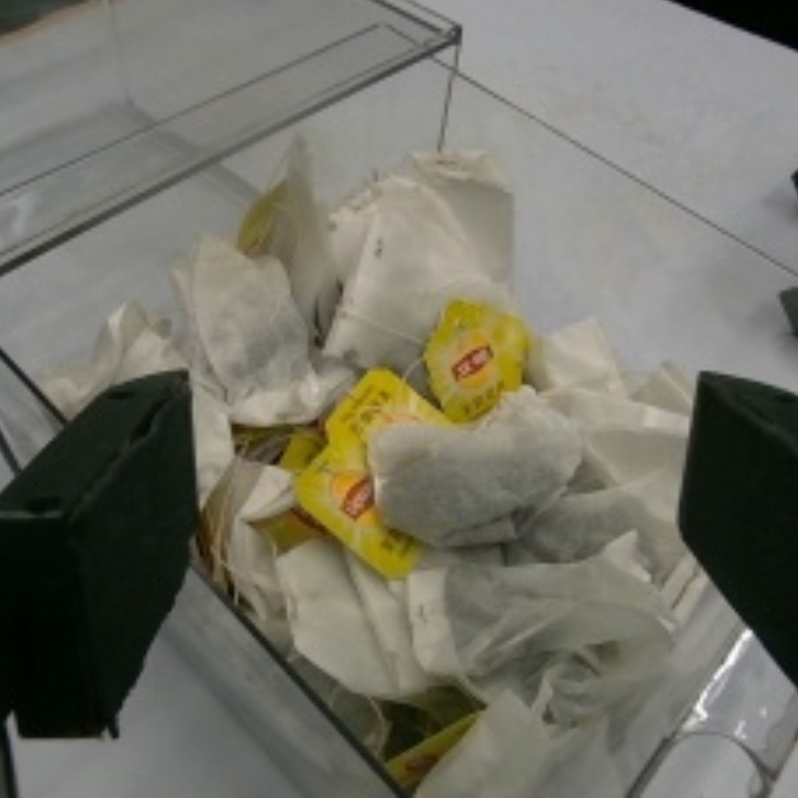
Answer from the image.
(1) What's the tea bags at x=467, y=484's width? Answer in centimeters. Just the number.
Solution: 2.8
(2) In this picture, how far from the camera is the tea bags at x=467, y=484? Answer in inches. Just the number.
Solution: 6.7
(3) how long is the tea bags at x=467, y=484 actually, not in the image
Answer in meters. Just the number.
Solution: 0.049
